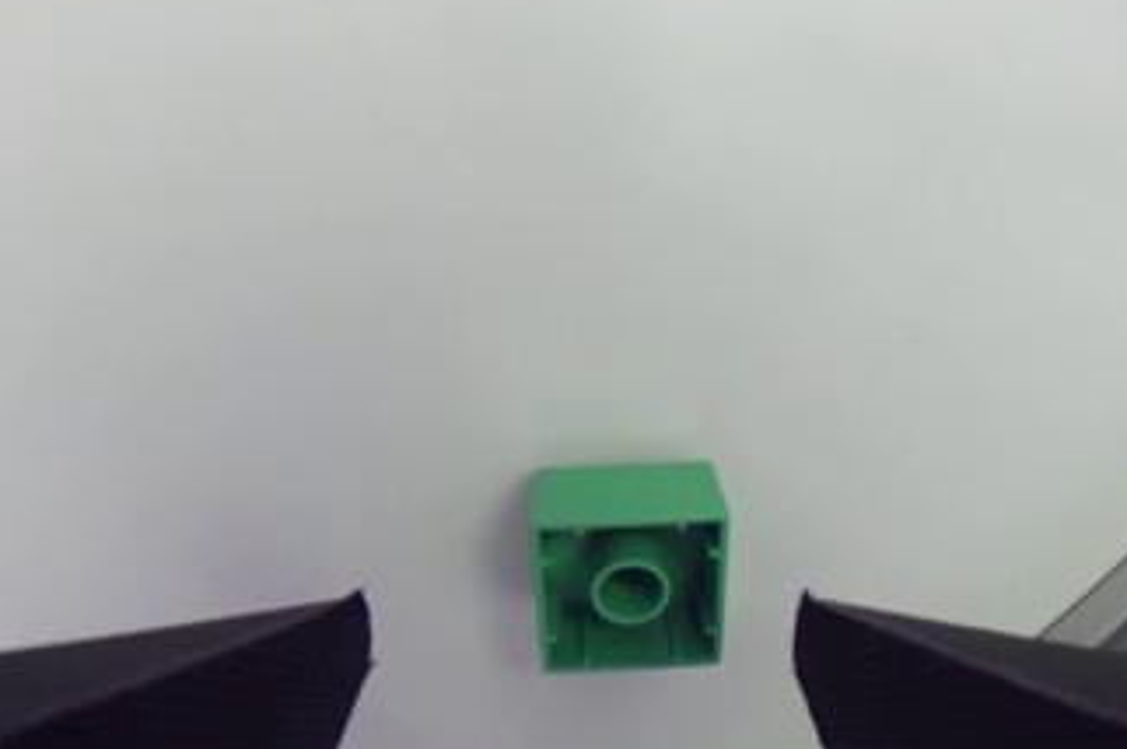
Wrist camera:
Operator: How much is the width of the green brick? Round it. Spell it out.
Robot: three centimetres
